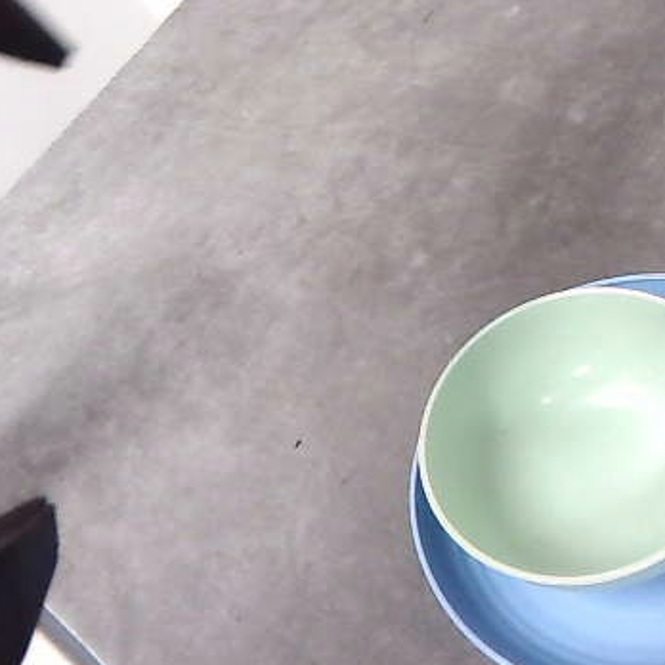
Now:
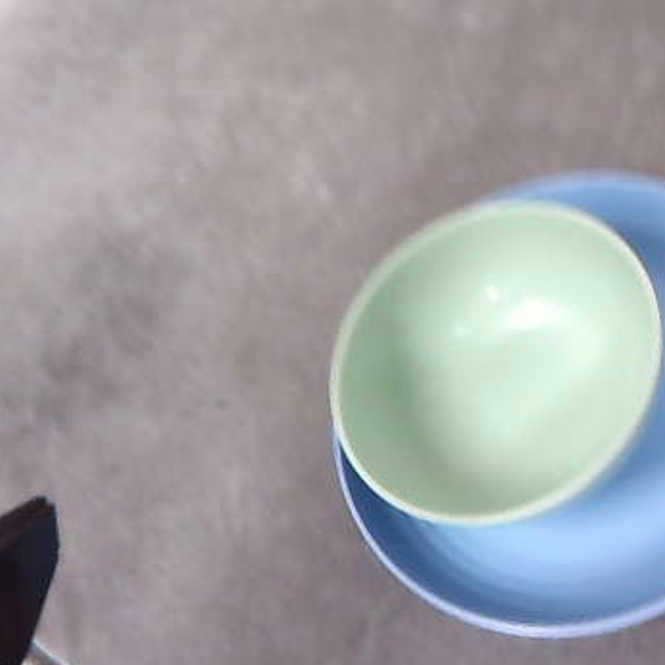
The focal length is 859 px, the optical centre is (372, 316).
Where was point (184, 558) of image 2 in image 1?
[245, 586]
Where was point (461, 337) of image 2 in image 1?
[541, 409]
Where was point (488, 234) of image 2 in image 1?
[581, 314]
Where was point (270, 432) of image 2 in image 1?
[342, 476]
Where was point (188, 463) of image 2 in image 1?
[258, 494]
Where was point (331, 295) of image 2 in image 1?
[415, 353]
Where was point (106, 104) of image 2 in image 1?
[217, 149]
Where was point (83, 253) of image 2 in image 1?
[179, 283]
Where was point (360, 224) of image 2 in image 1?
[450, 290]
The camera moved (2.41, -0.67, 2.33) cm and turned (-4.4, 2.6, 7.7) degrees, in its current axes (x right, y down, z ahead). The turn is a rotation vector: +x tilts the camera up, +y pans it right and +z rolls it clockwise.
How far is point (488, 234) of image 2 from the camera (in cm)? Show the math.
In image 1: (581, 314)
Lens distortion: small
Corrected for the turn = (581, 314) rotated by (4.4, -2.6, -7.7) degrees = (534, 223)
Parallax in x = 534 - 488 = 46 px
Pixels from centre = 534 - 372 = 162 px
Depth = (focal length * move right - pixels from centre * move ahead) / parallax = (859 * 2.41 - 162 * 2.33) / 46 = (2070.19 - 377.46) / 46 = 1692.73 / 46 = 36.8 cm
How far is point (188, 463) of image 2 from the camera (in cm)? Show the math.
In image 1: (258, 494)
Lens distortion: small
Corrected for the turn = (258, 494) rotated by (4.4, -2.6, -7.7) degrees = (240, 443)
Parallax in x = 240 - 188 = 52 px
Pixels from centre = 240 - 372 = -132 px
Depth = (focal length * move right - pixels from centre * move ahead) / parallax = (859 * 2.41 - (-132) * 2.33) / 52 = (2070.19 - (-307.56)) / 52 = 2377.75 / 52 = 45.7 cm
